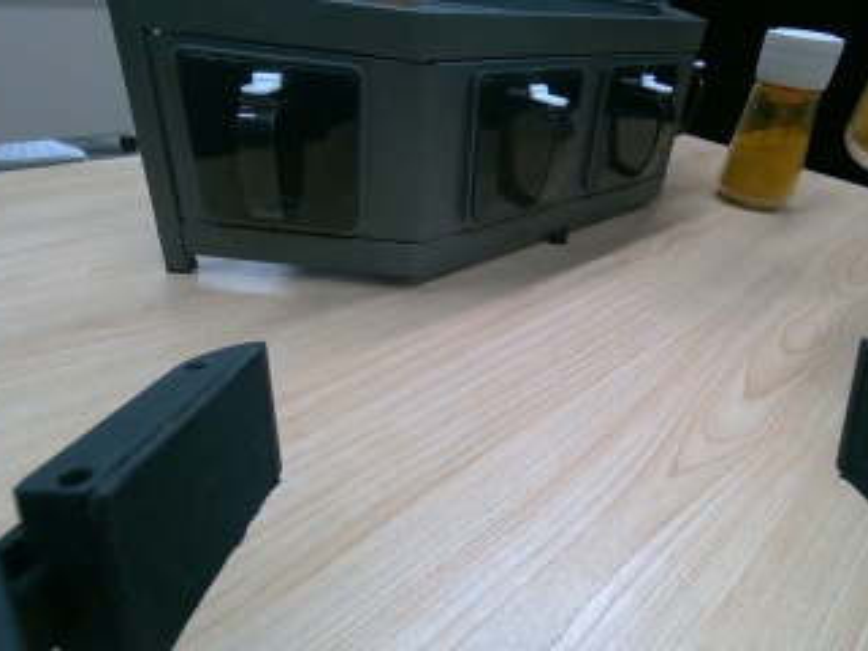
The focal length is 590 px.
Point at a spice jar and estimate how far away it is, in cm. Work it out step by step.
Location: (798, 58)
Edges: (748, 107), (812, 129)
Apparent size = sqrt((812 - 748)^2 + (129 - 107)^2) = 68 px
Physical size: about 5.7 cm
Depth = focal length * physical size / apparent size = 590 * 5.7 / 68 = 49.5 cm
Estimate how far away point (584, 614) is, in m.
0.18
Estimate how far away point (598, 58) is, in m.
0.37
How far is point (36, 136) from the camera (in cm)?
127.1
